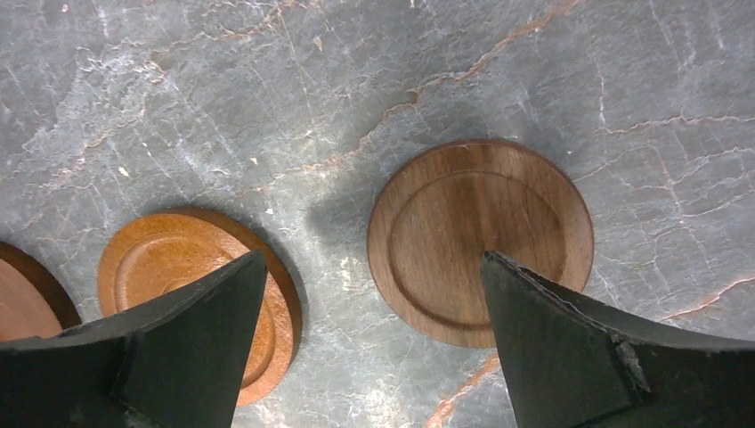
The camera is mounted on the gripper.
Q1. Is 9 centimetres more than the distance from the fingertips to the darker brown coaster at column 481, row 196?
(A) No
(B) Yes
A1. B

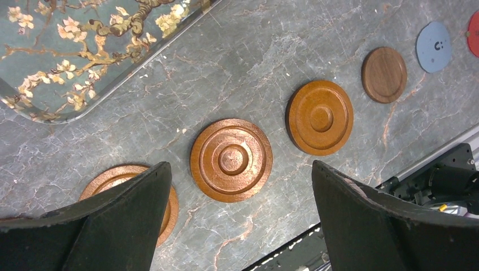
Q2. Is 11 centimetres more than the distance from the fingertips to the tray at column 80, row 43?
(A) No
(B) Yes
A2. A

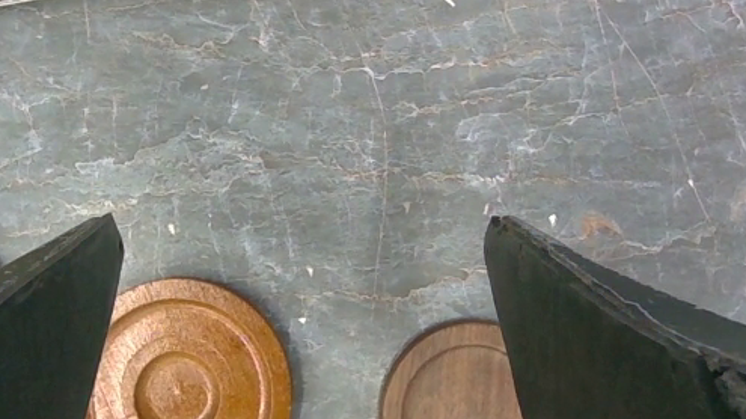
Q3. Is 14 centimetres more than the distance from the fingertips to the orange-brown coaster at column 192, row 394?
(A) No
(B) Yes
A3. A

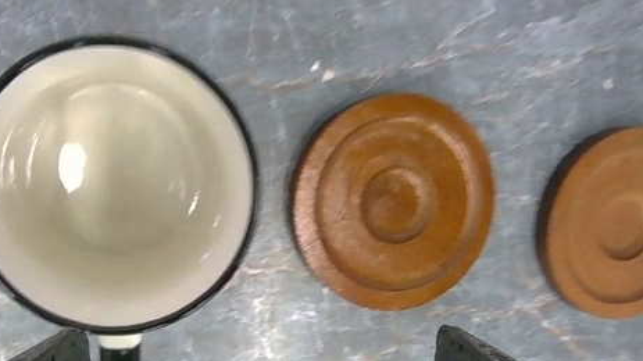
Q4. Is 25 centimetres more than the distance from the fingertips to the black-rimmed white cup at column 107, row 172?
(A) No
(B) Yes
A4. B

